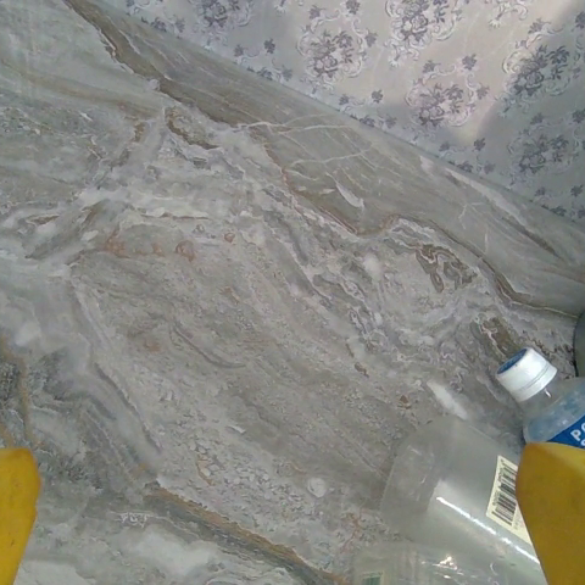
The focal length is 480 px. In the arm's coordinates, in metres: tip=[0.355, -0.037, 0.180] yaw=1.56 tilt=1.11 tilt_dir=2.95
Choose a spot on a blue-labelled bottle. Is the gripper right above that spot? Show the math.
Blue-labelled bottle: at (583, 413)
Where the gripper would land: (158, 567)
Gap right in the picture ≈ 0.223 m
Gap up in the picture ≈ 0.078 m
Picture right, in the arm's axes = (cos(yaw), sin(yaw)) = (cos(1.56), sin(1.56)) = (0.011, 1.000)
Picture up, in the arm's axes = (-sin(yaw), cos(yaw)) = (-1.000, 0.011)
Move = gap right × picture right + gap up × picture up = 0.223 × (0.011, 1.000) + 0.078 × (-1.000, 0.011) = (-0.076, 0.224) m
Target = tip + move = (0.355, -0.037) + (-0.076, 0.224) = (0.279, 0.187) m
Distance to move = √((-0.076)² + 0.224²) = 0.237 m
Lined up (within 0.02 m)? 0.237 ≥ 0.02, so no
